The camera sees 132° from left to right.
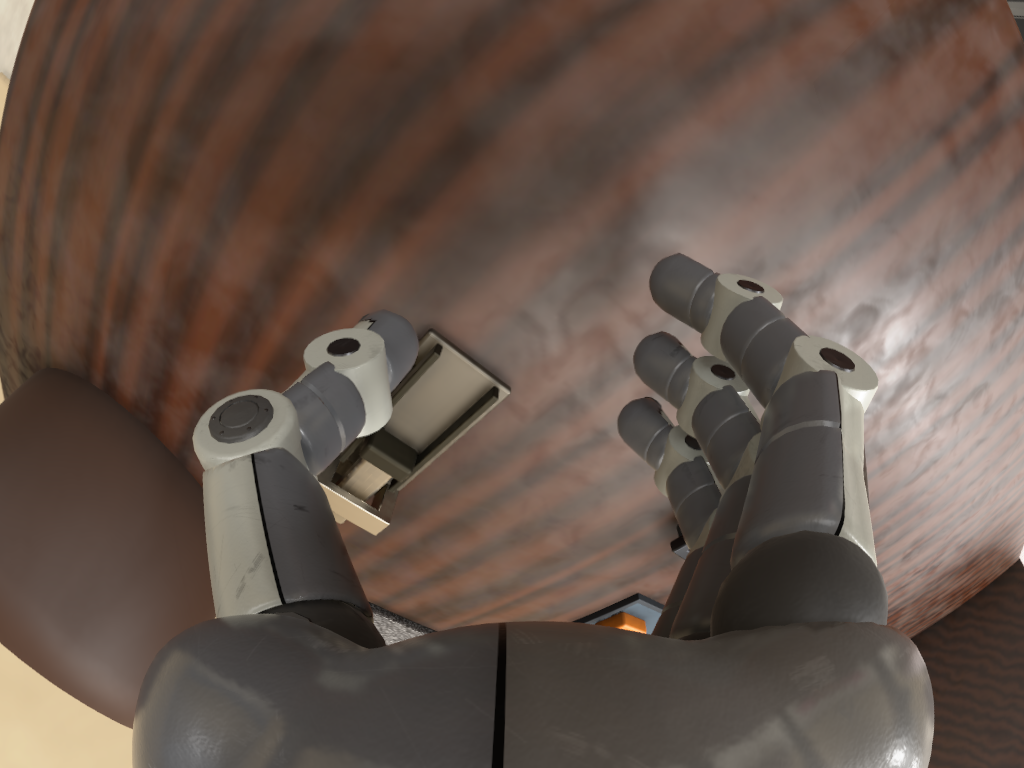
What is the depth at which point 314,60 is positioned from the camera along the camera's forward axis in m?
0.15

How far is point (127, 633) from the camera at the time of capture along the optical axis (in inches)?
7.74

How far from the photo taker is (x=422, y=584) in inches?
14.70

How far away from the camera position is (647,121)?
0.529 feet

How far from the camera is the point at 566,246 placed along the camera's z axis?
0.20m

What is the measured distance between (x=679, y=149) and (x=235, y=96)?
0.687 feet

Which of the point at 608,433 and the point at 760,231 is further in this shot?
the point at 608,433

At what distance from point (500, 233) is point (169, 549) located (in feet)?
1.12

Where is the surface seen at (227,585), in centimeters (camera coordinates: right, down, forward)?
(-5.0, 3.5, 6.2)

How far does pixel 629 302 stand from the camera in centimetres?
21.1

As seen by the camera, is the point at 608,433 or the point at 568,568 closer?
the point at 608,433

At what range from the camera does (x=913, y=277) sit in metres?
0.18

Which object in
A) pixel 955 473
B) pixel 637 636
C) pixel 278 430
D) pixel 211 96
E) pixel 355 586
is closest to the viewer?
pixel 637 636

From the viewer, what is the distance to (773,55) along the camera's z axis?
0.14m

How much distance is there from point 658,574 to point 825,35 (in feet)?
1.31

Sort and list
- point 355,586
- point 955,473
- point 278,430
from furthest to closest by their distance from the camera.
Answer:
point 955,473 → point 278,430 → point 355,586

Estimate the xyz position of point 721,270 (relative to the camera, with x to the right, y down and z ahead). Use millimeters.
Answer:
(103, -56, 198)

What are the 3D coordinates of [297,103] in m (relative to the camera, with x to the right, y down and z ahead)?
(-0.098, -0.128, 0.158)

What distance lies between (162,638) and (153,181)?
32.3 centimetres

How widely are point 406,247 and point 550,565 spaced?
270 millimetres

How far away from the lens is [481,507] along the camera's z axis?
0.30m

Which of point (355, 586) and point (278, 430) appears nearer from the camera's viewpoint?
point (355, 586)
